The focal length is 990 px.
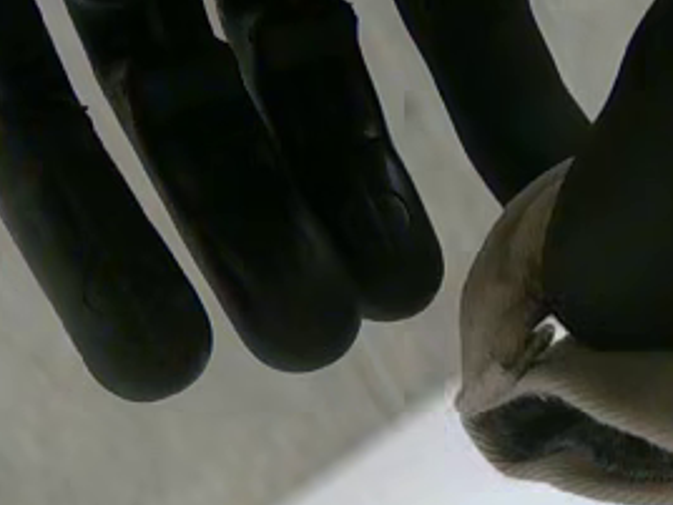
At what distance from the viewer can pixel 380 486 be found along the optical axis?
1.549ft

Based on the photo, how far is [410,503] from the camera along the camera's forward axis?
1.376 ft

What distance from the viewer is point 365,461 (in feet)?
1.75

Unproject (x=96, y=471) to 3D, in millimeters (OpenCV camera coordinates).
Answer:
(-128, 117, 525)

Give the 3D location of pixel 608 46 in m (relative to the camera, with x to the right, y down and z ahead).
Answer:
(0.172, -0.129, 0.631)

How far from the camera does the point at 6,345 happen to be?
521 mm

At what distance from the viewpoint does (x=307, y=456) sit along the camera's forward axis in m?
0.56

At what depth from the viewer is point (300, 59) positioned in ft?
0.47

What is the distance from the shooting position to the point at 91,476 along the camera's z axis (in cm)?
52.4

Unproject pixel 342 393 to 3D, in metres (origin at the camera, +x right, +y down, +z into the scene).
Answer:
(0.004, 0.081, 0.565)

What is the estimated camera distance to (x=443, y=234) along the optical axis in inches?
23.24

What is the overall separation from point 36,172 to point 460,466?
337 millimetres

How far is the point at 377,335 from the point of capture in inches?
22.61

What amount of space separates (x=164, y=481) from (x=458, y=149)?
0.26m
